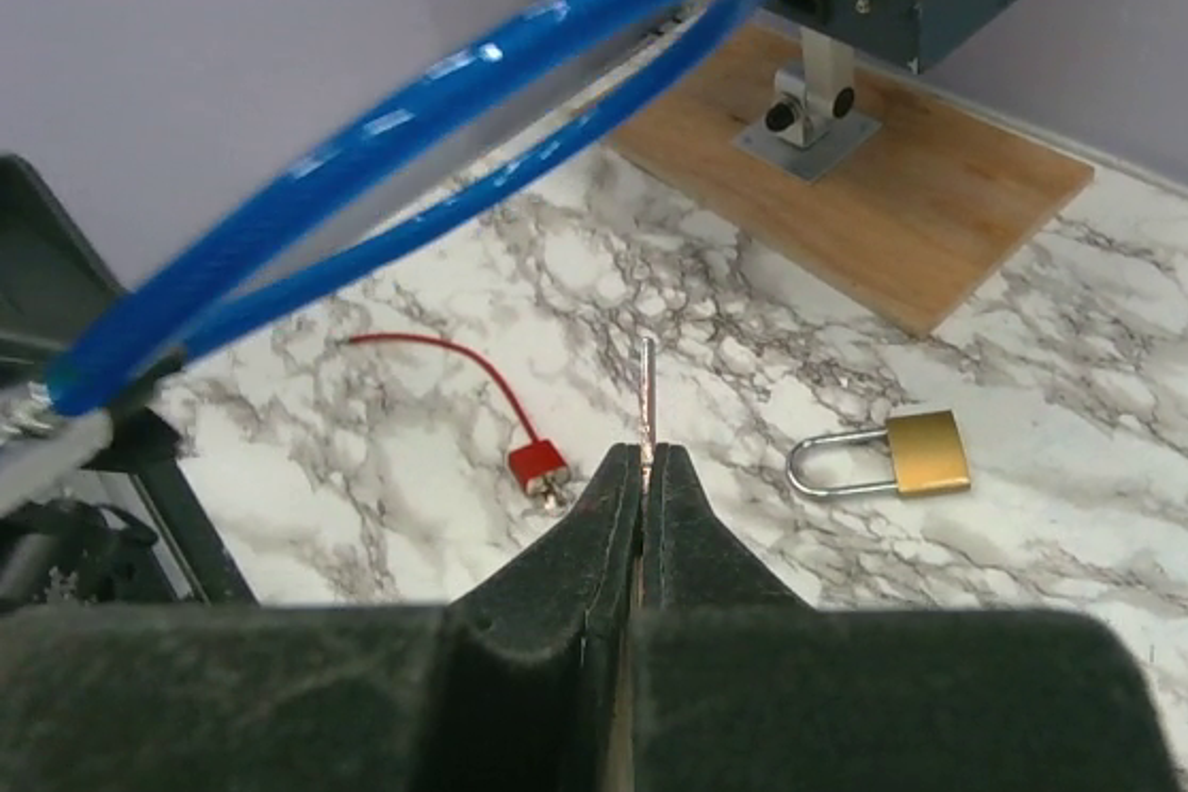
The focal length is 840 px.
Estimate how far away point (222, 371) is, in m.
0.726
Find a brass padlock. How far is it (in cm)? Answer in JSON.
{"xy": [929, 463], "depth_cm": 53.7}
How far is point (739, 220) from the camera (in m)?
0.716
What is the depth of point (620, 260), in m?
0.723
